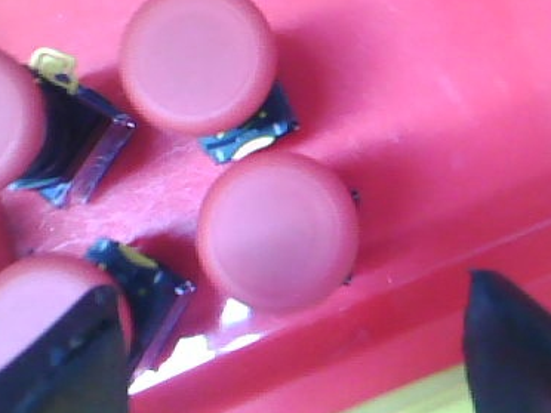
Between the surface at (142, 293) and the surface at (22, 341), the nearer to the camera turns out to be the surface at (22, 341).
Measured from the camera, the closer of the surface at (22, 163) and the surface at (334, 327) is the surface at (22, 163).
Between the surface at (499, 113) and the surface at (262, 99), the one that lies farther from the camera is the surface at (499, 113).
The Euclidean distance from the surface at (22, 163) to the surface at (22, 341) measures 0.042 m.
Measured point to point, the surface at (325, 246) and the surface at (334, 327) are 0.073 m apart.
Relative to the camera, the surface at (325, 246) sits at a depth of 0.170 m.
